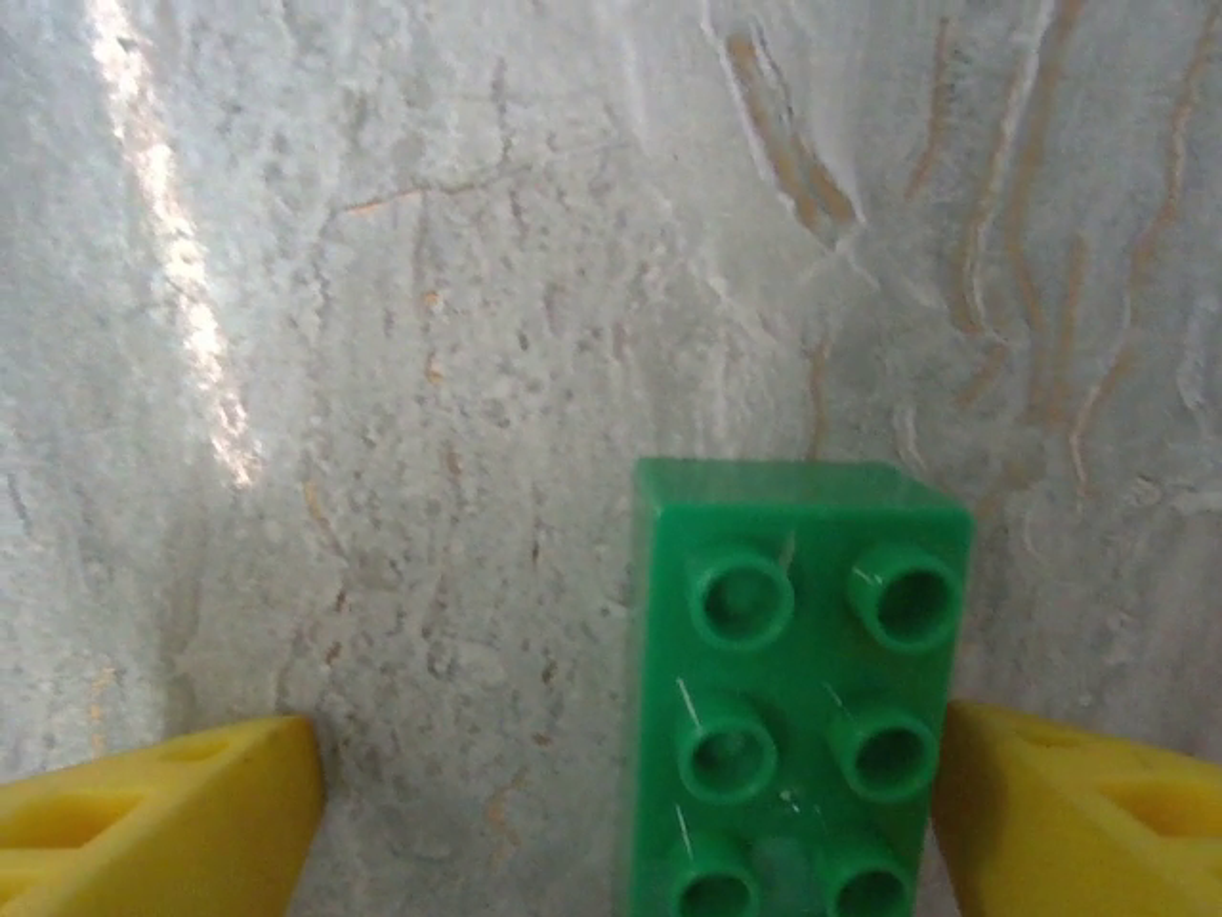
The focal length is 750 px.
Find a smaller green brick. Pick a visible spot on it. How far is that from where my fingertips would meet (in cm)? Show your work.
Where the fingertips would meet: pixel (622, 741), depth ≈ 9.3 cm
Smaller green brick: pixel (799, 587), depth ≈ 7.2 cm
Ahead = object depth − fingertip depth = 7.2 − 9.3 = -2.1 cm
Right of the fingertips ≈ 1.7 cm
Down from the fingertips ≈ -2.3 cm
Distance = √(ahead² + right² + down²) = √((-2.1)² + 1.7² + (-2.3)²) = 3.5 cm
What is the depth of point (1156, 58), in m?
0.08
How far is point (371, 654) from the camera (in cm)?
9.0
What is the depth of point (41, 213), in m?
0.08
